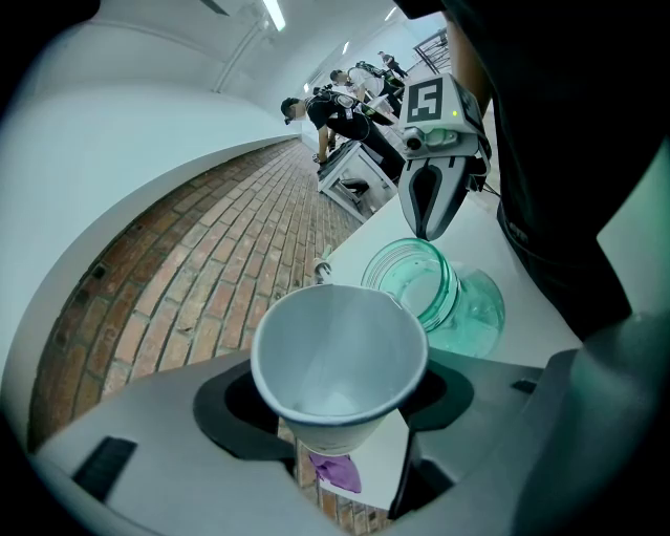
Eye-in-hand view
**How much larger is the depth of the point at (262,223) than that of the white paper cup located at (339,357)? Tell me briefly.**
It's 60.2 cm farther away.

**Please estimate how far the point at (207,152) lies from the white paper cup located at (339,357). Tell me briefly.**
roughly 86.6 cm

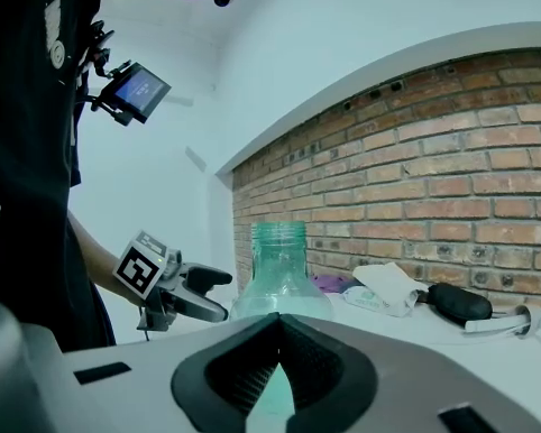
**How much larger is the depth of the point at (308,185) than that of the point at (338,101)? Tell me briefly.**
It's 20.0 cm farther away.

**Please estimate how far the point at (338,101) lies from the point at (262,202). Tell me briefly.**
roughly 68.4 cm

